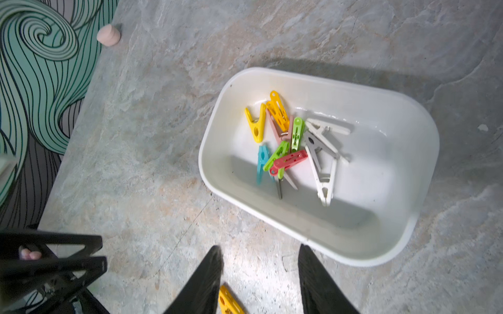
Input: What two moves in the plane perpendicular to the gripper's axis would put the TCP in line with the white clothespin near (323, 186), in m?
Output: 0.089 m to the right; 0.051 m down
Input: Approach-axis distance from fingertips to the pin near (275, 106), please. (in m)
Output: 0.204 m
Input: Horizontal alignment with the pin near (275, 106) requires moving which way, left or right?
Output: Right
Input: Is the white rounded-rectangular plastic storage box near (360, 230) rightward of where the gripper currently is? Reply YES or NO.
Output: YES
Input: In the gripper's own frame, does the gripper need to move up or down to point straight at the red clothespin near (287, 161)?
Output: Down
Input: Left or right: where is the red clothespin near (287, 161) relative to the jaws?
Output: Right
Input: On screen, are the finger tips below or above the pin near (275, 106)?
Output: Below
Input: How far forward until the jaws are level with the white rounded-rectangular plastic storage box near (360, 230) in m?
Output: 0.093 m
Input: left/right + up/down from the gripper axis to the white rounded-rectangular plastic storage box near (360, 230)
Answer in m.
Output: 0.127 m to the right; 0.086 m down
